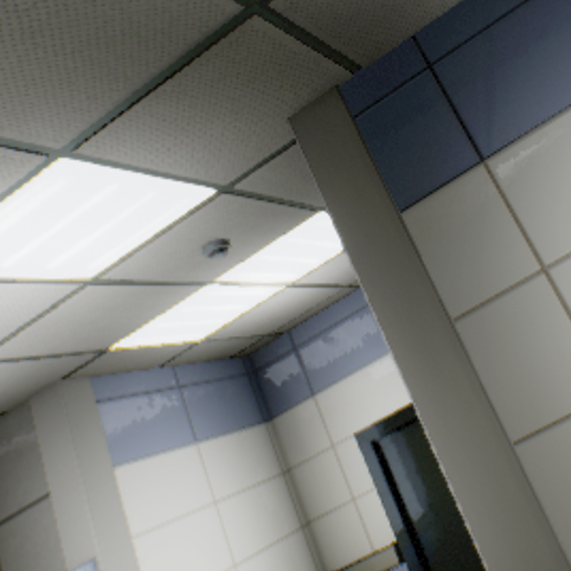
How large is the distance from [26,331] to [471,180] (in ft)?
9.57

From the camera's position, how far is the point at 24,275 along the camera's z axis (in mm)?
3758

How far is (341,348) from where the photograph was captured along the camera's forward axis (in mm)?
7010

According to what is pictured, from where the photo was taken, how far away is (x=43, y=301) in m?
4.16

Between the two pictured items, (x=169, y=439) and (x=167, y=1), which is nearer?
(x=167, y=1)

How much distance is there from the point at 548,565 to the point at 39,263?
8.69 ft

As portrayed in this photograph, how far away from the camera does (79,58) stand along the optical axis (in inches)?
91.2

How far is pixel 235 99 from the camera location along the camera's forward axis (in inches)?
113

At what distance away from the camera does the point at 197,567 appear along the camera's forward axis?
5.97m

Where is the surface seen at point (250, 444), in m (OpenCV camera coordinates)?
(-0.26, 1.40, 7.05)

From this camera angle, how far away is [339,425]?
7012mm

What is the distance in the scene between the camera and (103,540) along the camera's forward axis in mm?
5425

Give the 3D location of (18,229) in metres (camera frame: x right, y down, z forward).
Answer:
(-1.14, -0.29, 3.28)

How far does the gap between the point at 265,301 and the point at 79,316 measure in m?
1.74

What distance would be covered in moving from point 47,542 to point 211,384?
184 centimetres

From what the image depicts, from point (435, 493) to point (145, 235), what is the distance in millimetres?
4060

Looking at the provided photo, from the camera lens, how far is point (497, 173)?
8.68 ft

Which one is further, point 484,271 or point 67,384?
point 67,384

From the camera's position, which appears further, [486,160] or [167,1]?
[486,160]

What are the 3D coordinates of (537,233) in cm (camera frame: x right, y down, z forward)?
(98, -20, 256)

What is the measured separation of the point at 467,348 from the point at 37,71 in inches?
72.4

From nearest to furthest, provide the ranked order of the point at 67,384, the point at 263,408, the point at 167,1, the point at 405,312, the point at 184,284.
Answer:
the point at 167,1 < the point at 405,312 < the point at 184,284 < the point at 67,384 < the point at 263,408

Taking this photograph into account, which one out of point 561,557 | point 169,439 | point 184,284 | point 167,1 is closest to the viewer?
point 167,1
